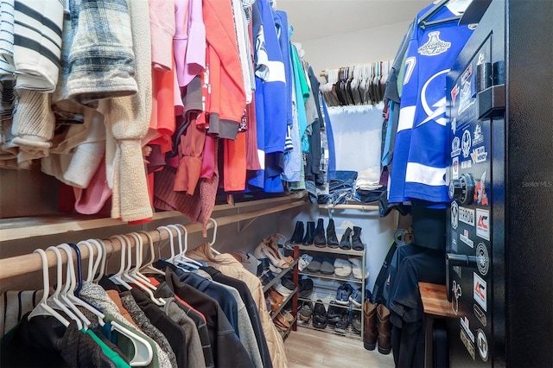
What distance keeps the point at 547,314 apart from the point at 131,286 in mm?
838

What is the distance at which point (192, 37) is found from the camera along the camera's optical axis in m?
0.59

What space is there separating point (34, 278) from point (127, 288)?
12.1 inches

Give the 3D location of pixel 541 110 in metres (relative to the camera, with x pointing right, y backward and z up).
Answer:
(0.43, -0.40, 0.12)

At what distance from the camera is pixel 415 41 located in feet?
2.79

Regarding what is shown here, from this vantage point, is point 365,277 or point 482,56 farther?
point 365,277

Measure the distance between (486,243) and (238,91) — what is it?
0.67m

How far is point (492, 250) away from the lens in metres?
0.45

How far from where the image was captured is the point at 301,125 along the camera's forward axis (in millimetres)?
1128

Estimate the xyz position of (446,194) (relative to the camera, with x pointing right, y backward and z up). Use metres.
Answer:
(0.52, -0.74, -0.03)

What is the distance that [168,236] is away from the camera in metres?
0.72

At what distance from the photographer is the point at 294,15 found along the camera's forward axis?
6.29 ft

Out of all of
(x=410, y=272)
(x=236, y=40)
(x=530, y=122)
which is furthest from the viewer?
(x=410, y=272)

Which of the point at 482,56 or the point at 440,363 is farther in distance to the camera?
the point at 440,363

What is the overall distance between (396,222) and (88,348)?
2071mm

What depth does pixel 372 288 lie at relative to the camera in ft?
6.91

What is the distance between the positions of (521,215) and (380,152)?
1765mm

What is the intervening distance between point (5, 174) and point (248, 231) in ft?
4.53

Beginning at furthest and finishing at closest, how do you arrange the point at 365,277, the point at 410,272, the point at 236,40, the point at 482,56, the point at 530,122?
the point at 365,277
the point at 410,272
the point at 236,40
the point at 482,56
the point at 530,122

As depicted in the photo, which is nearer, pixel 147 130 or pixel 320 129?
pixel 147 130

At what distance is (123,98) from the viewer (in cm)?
43

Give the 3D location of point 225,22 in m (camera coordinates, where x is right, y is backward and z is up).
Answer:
(-0.14, -0.67, 0.44)

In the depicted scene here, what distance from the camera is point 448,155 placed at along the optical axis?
2.41 feet
